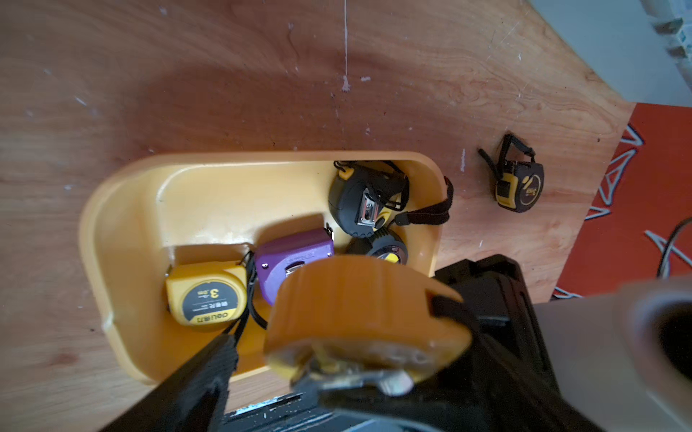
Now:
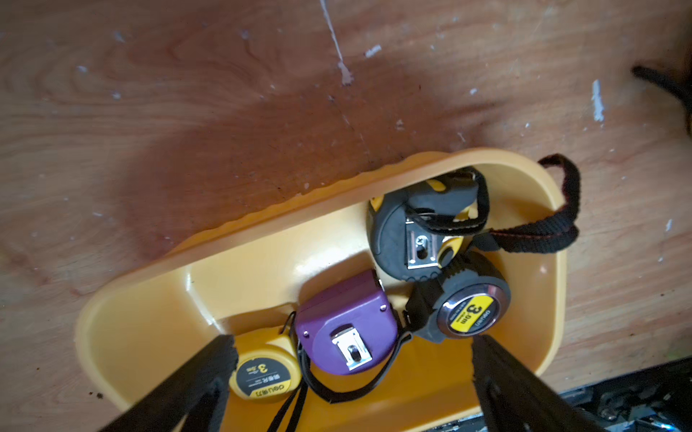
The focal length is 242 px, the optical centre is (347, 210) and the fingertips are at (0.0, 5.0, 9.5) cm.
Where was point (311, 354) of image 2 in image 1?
[264, 285]
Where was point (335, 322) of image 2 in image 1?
[293, 258]
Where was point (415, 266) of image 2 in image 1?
[361, 224]
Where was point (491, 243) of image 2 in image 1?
[404, 220]
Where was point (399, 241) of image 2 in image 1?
[356, 203]
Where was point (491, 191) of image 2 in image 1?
[410, 189]
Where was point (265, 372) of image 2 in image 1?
[215, 298]
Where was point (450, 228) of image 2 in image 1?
[387, 203]
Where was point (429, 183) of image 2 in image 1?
[381, 172]
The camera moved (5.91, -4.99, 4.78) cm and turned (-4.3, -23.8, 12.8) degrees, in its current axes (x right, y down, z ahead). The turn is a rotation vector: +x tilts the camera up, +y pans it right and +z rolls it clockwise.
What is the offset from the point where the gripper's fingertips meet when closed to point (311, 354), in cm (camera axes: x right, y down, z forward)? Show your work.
In image 1: (264, 285)
Lens distortion: small
With the camera's turn undone = (264, 285) rotated by (4.3, 23.8, -12.8) degrees = (383, 268)
Disparity in y = 268 − 354 = -86 px
Pixels from centre = 268 − 210 = 58 px
Depth = (focal length × move down − pixels from centre × move ahead) ÷ disparity = (242 × (-4.99) − 58 × 4.78) ÷ (-86) = (-1207.58 − 277.24) ÷ (-86) = -1484.82 ÷ (-86) = 17.3 cm
Right of the camera ≈ -2.6 cm
Down from the camera ≈ 9.6 cm
Offset = (right, down, depth) − fingertips = (-2.6, 9.6, 17.3) − (0.0, 5.0, 9.5) = (-2.6, 4.6, 7.8) cm
Between the fingers? no
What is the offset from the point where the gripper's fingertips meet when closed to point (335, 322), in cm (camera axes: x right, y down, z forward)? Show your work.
In image 1: (293, 258)
Lens distortion: small
With the camera's turn undone = (293, 258) rotated by (4.3, 23.8, -12.8) degrees = (404, 239)
Disparity in y = 239 − 322 = -83 px
Pixels from centre = 239 − 210 = 29 px
Depth = (focal length × move down − pixels from centre × move ahead) ÷ disparity = (242 × (-4.99) − 29 × 4.78) ÷ (-83) = (-1207.58 − 138.62) ÷ (-83) = -1346.2 ÷ (-83) = 16.2 cm
Right of the camera ≈ -0.8 cm
Down from the camera ≈ 7.0 cm
Offset = (right, down, depth) − fingertips = (-0.8, 7.0, 16.2) − (0.0, 5.0, 9.5) = (-0.8, 2.0, 6.7) cm
Between the fingers? no
